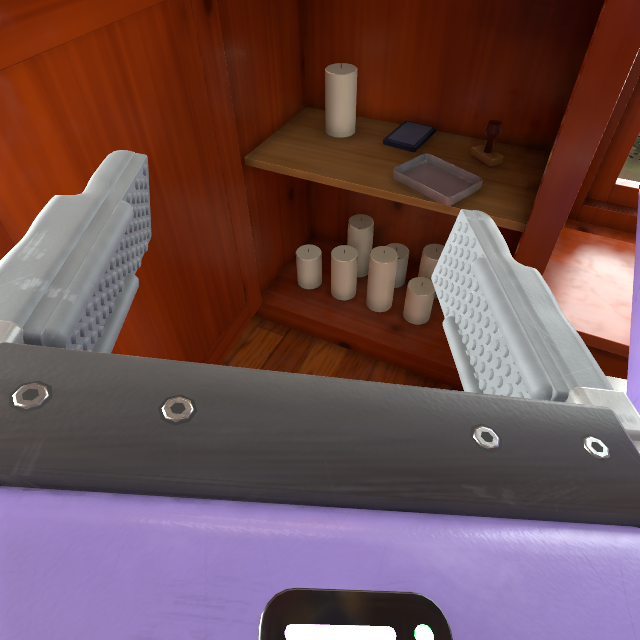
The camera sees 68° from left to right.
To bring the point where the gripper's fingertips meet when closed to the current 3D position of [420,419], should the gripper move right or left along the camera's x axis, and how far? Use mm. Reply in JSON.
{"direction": "right", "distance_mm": 19}

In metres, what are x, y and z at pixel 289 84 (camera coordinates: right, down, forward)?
(-0.068, -0.523, 1.043)

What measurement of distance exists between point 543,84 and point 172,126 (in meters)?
0.688

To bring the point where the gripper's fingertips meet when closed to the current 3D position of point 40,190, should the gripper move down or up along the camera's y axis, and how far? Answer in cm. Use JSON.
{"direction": "up", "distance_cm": 11.5}

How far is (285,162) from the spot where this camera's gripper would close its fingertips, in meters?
0.856

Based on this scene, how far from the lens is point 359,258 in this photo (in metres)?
1.231

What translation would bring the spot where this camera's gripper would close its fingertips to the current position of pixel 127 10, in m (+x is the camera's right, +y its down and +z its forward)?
(-0.232, -0.350, 0.428)

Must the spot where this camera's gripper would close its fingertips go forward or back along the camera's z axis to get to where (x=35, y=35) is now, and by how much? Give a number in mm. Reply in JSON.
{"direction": "forward", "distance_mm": 329}

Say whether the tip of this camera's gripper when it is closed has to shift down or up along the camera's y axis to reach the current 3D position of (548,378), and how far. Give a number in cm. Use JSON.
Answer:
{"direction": "down", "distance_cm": 4.3}

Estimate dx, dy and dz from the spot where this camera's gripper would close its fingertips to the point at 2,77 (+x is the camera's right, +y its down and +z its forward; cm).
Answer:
(-30.6, -20.7, 31.0)

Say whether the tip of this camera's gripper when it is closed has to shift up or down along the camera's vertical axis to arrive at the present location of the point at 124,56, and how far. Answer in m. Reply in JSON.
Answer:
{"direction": "up", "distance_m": 0.302}

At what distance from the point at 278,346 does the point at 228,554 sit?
1160 mm

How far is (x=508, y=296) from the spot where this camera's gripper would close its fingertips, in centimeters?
6.7

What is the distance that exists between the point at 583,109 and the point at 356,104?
0.570 metres

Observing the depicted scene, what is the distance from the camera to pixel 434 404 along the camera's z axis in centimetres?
7.1

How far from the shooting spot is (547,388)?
94 mm

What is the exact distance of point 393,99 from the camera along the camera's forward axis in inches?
40.83

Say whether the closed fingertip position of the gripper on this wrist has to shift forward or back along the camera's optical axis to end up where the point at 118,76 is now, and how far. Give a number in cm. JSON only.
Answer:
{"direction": "forward", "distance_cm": 44.3}

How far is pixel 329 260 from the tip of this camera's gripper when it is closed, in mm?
1190

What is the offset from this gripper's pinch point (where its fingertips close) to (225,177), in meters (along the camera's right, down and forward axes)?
(-0.174, -0.238, 0.738)
